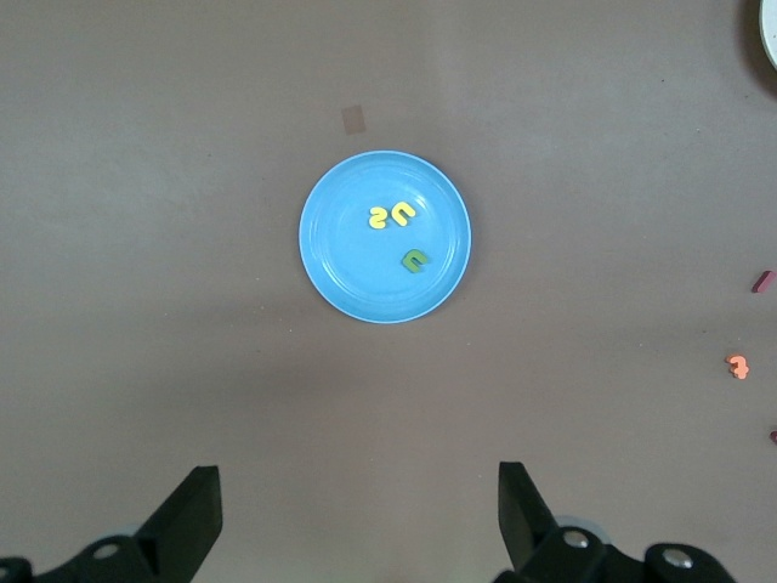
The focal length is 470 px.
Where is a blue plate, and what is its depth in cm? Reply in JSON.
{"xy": [384, 272], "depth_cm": 56.3}
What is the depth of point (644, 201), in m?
0.54
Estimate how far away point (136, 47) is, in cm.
53.3
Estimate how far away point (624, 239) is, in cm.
54.7
